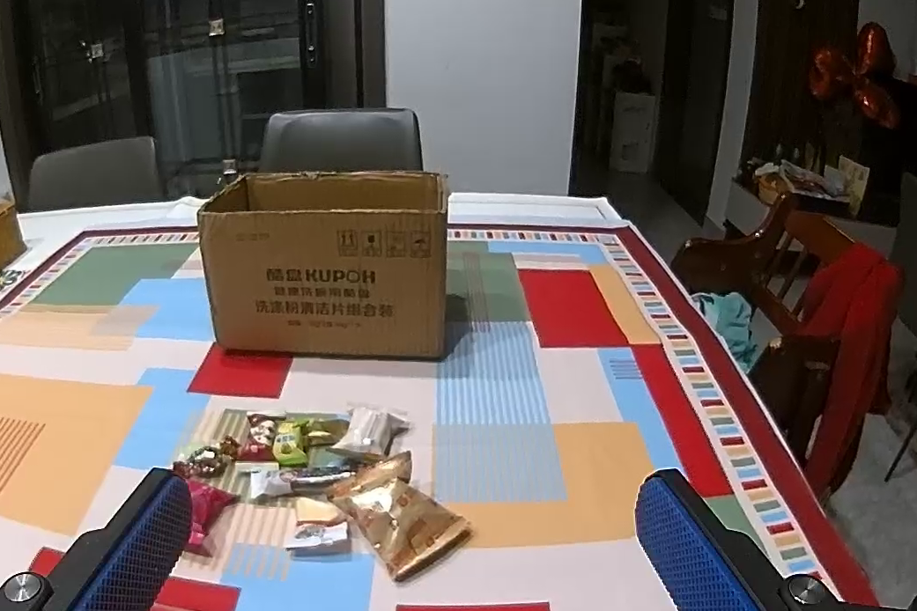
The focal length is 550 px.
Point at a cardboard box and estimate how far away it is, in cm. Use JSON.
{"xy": [315, 262], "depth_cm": 48.0}
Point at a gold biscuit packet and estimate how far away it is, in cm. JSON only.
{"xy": [408, 528], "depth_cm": 33.2}
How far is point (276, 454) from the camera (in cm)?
40.9
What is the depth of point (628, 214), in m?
2.88
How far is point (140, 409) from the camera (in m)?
0.46
